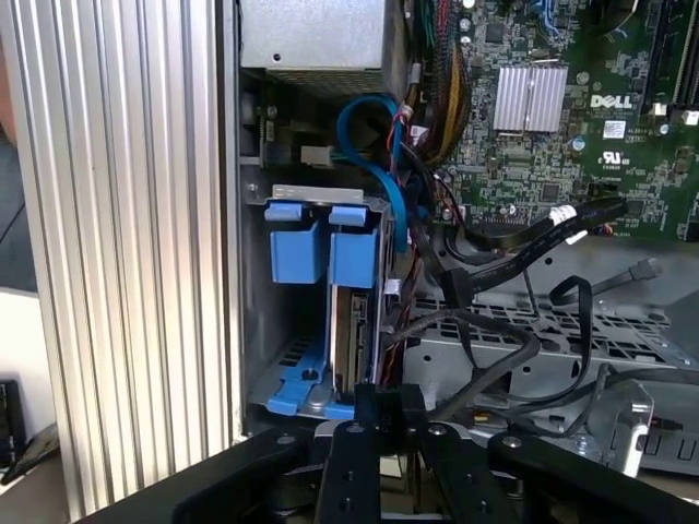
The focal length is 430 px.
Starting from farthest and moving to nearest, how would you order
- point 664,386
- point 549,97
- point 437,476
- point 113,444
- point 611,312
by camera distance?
1. point 113,444
2. point 611,312
3. point 549,97
4. point 664,386
5. point 437,476

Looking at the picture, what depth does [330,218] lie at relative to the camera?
0.200 metres

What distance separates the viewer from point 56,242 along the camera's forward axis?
418mm

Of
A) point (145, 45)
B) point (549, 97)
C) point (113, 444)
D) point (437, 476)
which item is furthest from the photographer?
point (113, 444)

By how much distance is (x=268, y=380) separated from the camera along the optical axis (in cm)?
25.8

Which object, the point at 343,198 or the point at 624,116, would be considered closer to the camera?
the point at 343,198

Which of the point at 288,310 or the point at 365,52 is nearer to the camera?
the point at 365,52

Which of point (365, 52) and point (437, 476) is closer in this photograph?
point (437, 476)

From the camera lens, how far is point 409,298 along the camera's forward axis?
0.280 m

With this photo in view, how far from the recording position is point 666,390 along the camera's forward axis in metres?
0.247

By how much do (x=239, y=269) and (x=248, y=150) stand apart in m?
0.060

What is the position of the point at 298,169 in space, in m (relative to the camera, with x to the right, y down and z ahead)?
(-0.030, -0.057, 0.253)

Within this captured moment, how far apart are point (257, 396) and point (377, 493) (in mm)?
171

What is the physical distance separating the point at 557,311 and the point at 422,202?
150 mm

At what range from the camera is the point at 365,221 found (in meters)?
0.202

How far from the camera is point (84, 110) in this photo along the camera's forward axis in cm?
38.1

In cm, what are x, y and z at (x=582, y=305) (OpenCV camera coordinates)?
(14.2, 2.3, 26.1)

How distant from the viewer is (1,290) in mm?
605

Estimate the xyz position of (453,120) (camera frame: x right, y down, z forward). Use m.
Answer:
(0.058, -0.083, 0.243)

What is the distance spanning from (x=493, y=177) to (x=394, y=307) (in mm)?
127

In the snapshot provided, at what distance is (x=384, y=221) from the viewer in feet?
0.690

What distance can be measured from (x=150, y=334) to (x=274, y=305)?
218mm

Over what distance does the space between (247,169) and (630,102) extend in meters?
0.259
